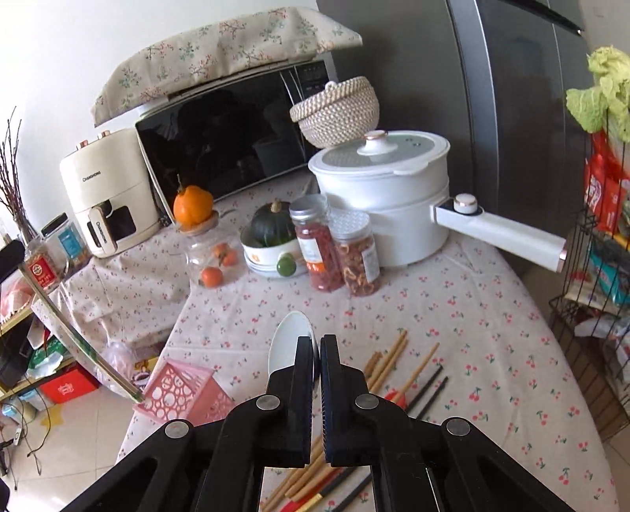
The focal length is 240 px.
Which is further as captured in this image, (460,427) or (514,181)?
(514,181)

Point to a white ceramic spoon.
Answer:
[289, 347]

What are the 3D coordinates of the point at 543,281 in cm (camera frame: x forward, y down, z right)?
(69.6, 5.0, 70.6)

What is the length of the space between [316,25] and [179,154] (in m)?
0.43

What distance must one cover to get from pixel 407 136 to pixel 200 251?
0.45 meters

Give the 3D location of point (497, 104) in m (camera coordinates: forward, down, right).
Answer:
(0.426, -0.319, 0.362)

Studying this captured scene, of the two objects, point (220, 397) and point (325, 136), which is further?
point (325, 136)

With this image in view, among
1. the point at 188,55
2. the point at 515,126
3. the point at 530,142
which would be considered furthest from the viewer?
the point at 530,142

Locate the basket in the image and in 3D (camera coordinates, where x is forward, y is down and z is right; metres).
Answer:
(184, 389), at (0.303, 0.151, -0.159)

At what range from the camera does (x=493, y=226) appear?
13.17 inches

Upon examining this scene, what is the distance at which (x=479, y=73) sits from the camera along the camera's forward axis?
0.41m

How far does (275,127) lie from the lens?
615mm

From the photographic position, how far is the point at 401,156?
0.40 metres

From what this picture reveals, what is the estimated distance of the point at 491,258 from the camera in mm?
432

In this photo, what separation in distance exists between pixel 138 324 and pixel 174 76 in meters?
0.62

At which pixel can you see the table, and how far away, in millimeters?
(491, 335), 321 millimeters

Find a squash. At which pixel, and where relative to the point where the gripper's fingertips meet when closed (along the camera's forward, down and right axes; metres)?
(273,225), offset (0.379, -0.107, -0.076)

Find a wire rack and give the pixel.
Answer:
(598, 284)

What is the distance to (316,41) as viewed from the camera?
0.51 metres

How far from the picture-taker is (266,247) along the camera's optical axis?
19.06 inches

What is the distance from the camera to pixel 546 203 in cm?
67.6

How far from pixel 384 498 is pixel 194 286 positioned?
60.4cm
